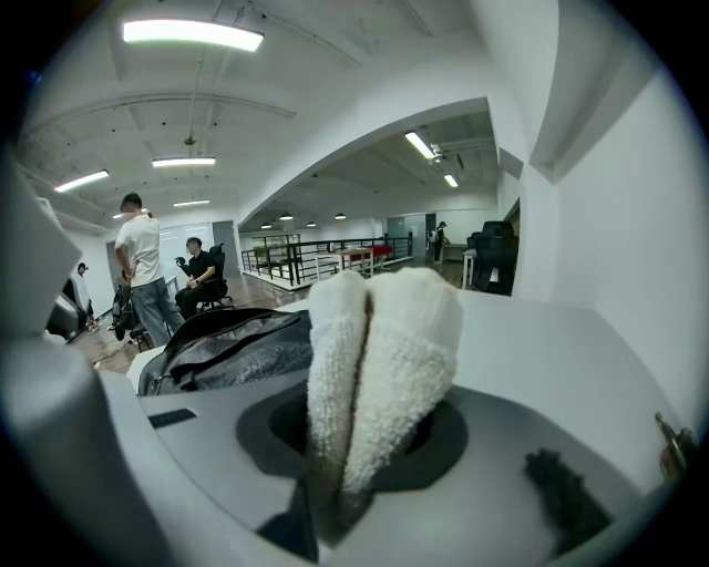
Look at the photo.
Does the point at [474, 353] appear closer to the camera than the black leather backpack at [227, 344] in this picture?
No.
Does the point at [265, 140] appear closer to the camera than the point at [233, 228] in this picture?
Yes.
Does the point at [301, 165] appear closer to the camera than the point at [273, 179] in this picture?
Yes.
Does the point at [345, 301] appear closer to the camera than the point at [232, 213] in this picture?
Yes.
